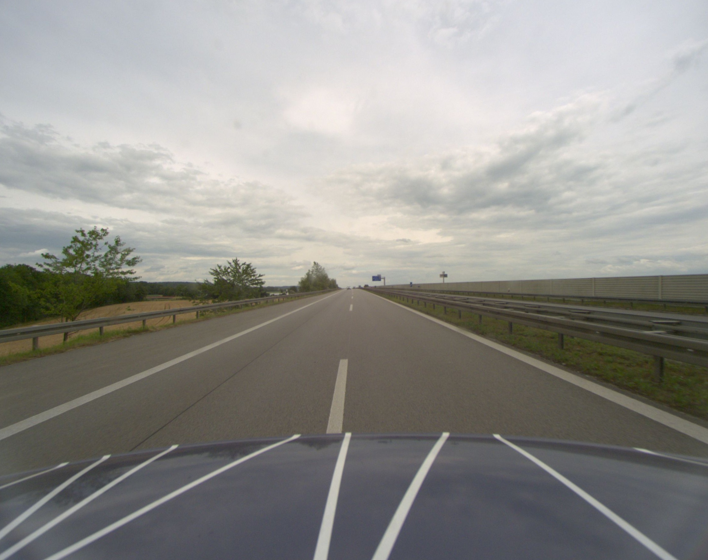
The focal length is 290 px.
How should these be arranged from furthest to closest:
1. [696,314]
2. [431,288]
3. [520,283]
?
[431,288] → [520,283] → [696,314]

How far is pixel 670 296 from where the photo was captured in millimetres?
18870

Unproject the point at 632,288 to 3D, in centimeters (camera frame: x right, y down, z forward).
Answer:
(2018, 63, 2134)

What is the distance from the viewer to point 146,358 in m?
7.19

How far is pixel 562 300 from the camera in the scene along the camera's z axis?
26.8m

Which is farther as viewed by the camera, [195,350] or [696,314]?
[696,314]

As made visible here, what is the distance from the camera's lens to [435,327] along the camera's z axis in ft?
34.7

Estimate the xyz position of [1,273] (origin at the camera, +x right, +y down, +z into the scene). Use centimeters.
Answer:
(-8798, -153, 7024)

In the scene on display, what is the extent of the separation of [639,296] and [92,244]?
1323 inches

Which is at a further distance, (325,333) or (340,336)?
(325,333)

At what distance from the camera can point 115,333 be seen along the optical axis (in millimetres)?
10153

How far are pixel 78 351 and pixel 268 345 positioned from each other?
18.1ft

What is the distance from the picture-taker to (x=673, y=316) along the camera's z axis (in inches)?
599

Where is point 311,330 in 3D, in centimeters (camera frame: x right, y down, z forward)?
(-165, 195, 1095)

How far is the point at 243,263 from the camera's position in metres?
31.1

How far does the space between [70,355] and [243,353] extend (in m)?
5.10

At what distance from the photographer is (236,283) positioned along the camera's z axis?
97.3ft

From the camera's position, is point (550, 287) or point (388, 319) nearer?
point (388, 319)

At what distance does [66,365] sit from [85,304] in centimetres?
991

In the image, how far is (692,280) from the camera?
1769 cm

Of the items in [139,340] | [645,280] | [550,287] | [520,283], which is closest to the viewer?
[139,340]

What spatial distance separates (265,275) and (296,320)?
18.1m

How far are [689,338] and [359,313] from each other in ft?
41.0
